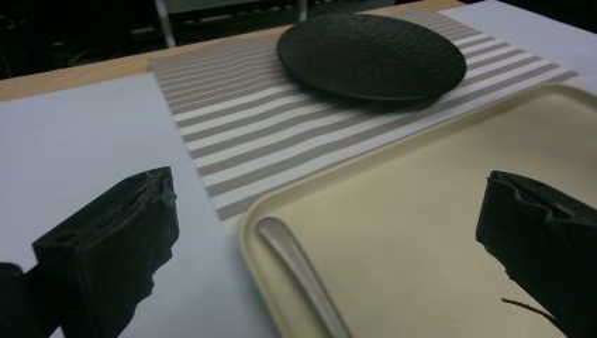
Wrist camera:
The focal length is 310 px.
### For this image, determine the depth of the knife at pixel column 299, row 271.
18 centimetres

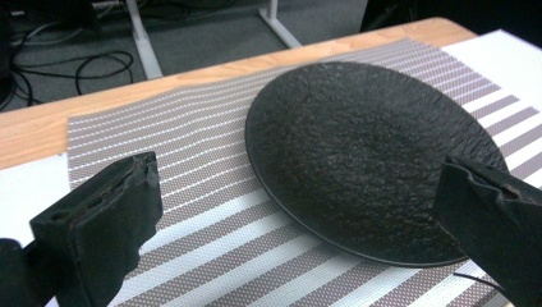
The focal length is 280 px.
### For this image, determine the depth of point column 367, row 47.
39 centimetres

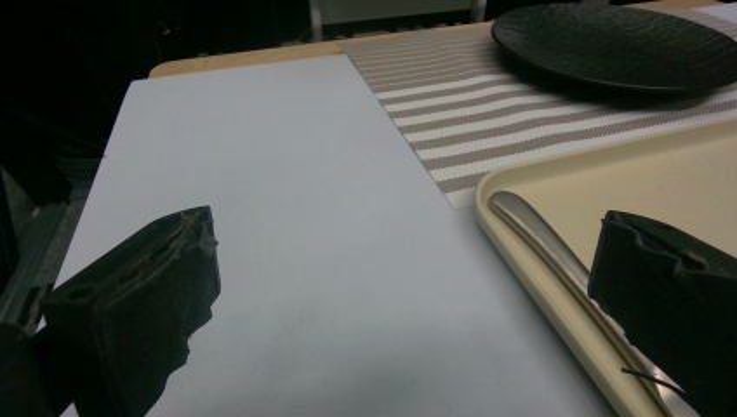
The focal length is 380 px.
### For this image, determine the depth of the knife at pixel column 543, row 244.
19 centimetres

